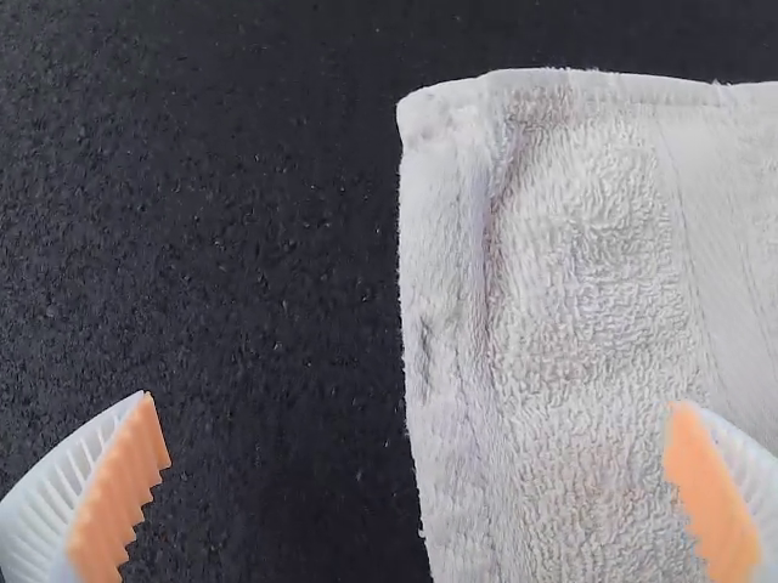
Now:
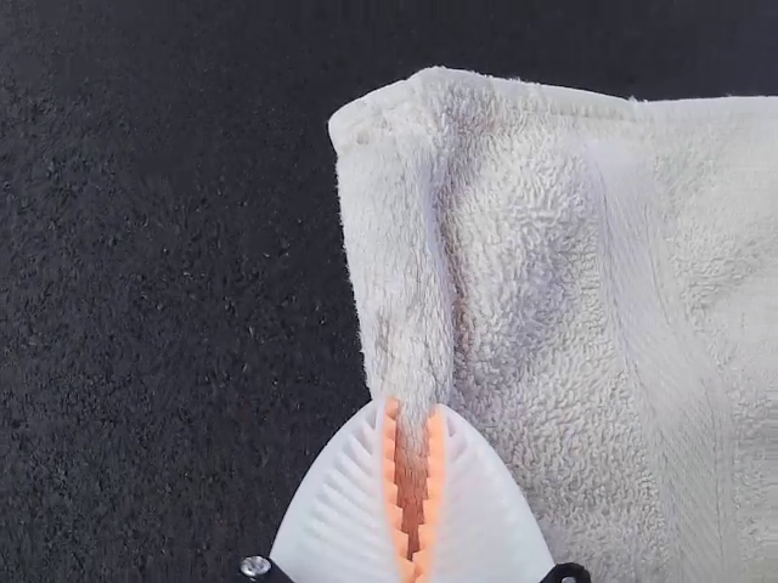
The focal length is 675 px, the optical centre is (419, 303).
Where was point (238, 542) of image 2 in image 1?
[258, 537]
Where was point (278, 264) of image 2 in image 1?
[319, 234]
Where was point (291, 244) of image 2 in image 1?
[333, 214]
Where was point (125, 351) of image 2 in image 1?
[147, 325]
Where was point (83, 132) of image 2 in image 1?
[117, 97]
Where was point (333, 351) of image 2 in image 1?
[376, 331]
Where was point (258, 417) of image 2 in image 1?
[287, 401]
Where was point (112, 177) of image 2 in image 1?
[145, 142]
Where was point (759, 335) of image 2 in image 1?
out of view
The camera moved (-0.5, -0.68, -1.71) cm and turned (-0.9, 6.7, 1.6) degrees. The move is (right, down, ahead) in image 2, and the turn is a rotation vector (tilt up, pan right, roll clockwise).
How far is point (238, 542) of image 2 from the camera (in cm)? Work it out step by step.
Match in image 1: (258, 537)
Lens distortion: too large to triangulate
Depth ≈ 13.7 cm
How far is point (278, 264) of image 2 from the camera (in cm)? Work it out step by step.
Match in image 1: (319, 234)
Lens distortion: small
Without the rotation = (319, 234) rotated by (0.9, -6.7, -1.6) degrees = (234, 225)
Disparity in x = 234 − 278 = -44 px
Pixels from centre = 234 − 419 = -185 px
Depth = (focal length × move right − pixels from centre × move ahead) / disparity = (675 × (-0.5) − (-185) × (-1.71)) / (-44) = (-337.5 − 316.35) / (-44) = -653.85 / (-44) = 14.9 cm
